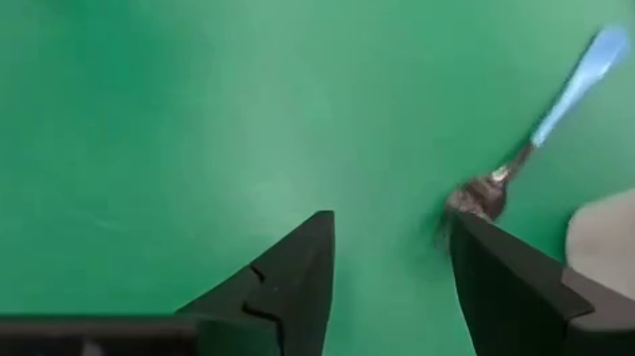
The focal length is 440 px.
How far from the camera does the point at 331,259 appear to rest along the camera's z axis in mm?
99

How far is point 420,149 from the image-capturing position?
18.5 centimetres

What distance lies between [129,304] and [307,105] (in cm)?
9.5

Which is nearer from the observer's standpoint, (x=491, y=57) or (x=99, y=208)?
(x=99, y=208)

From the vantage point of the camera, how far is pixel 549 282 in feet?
0.220

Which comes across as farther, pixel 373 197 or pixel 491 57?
pixel 491 57

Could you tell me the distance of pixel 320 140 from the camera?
175 millimetres

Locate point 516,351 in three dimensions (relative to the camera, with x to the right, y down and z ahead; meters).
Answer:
(0.033, 0.029, 0.071)

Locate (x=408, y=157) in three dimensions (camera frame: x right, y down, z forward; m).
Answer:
(0.039, -0.009, 0.182)

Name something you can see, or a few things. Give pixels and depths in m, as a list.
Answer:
- blue-handled fork [565, 101]: 0.206 m

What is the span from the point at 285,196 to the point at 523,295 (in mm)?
110

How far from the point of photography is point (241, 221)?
162mm

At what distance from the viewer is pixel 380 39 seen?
0.193m

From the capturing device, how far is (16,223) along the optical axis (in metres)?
0.147

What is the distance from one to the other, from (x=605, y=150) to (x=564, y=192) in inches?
1.48

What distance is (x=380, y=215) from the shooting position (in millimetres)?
174

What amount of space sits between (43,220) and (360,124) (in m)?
0.116

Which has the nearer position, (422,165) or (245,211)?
(245,211)
